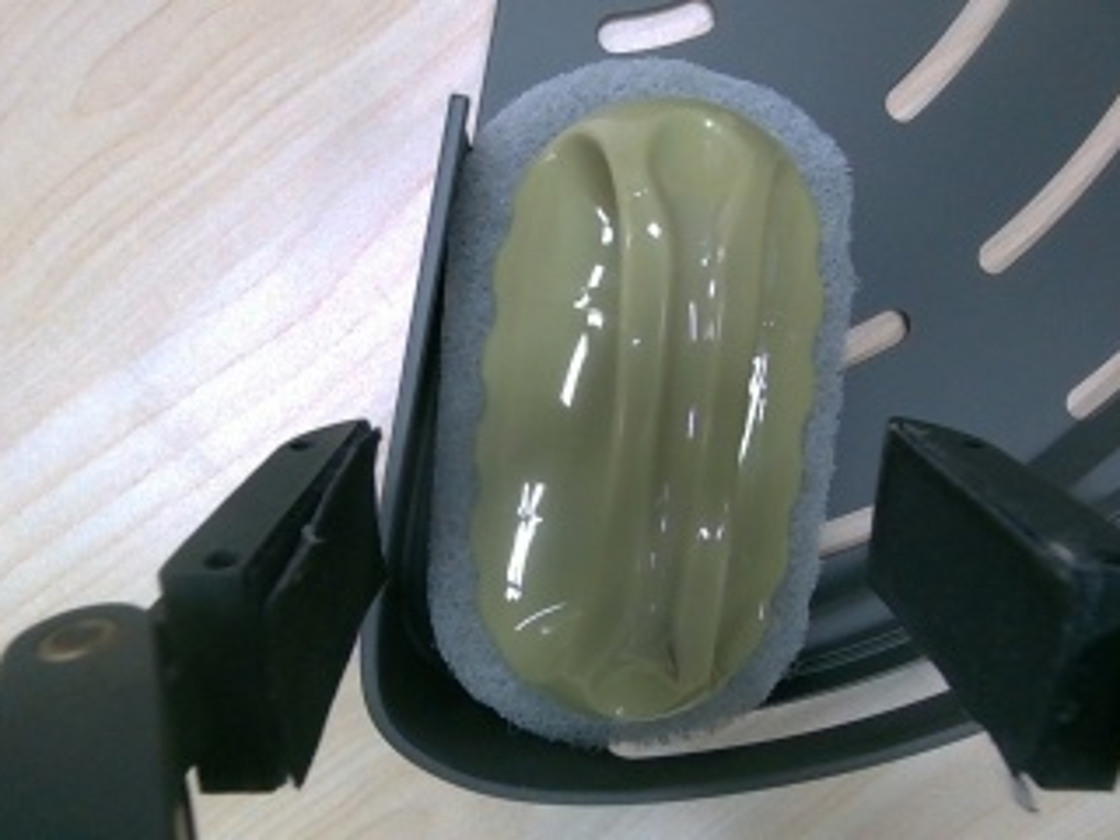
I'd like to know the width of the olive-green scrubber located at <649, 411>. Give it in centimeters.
7.9 cm
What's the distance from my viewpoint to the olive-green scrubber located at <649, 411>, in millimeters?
132 mm
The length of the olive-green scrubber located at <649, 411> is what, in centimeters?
13.6 cm
